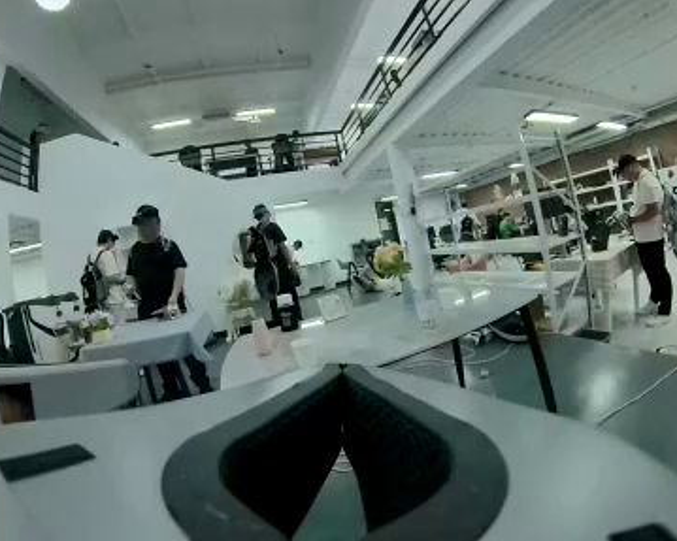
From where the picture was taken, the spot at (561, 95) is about 284.0 cm away.
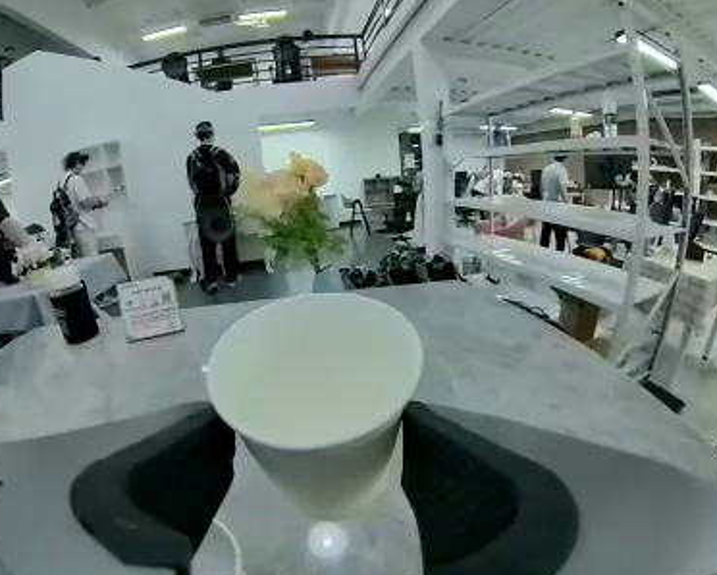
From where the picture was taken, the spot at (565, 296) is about 191.3 cm away.
